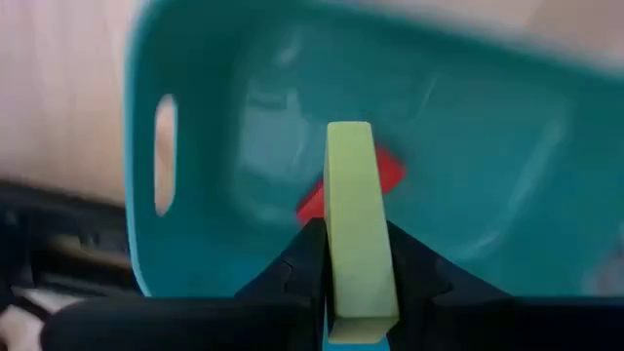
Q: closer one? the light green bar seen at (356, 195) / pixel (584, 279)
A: The light green bar seen at (356, 195)
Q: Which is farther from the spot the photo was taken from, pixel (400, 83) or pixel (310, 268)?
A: Pixel (400, 83)
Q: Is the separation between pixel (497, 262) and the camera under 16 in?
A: Yes
